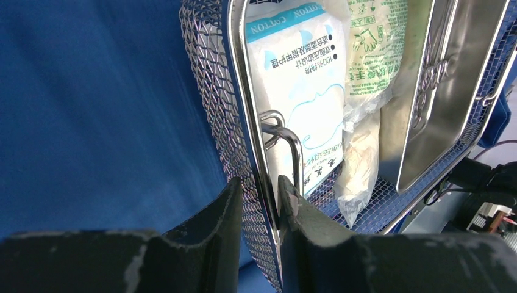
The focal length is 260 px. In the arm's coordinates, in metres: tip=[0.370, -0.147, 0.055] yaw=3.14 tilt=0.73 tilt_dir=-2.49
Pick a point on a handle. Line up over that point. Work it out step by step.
Handle: pixel (277, 130)
Spot straight below the gripper: (223, 152)
Offset right in the picture ≈ 0.009 m
Offset up in the picture ≈ 0.030 m
Picture right, in the arm's axes = (cos(yaw), sin(yaw)) = (cos(3.14), sin(3.14)) = (-1.000, 0.002)
Picture up, in the arm's axes = (-sin(yaw), cos(yaw)) = (-0.002, -1.000)
Move = offset right × picture right + offset up × picture up = 0.009 × (-1.000, 0.002) + 0.030 × (-0.002, -1.000) = (-0.009, -0.030) m
Goal = tip + move = (0.370, -0.147) + (-0.009, -0.030) = (0.361, -0.177) m
Length of the move = √((-0.009)² + (-0.030)²) = 0.031 m
Lined up before the move (within 0.02 m)? 0.031 ≥ 0.02, so no
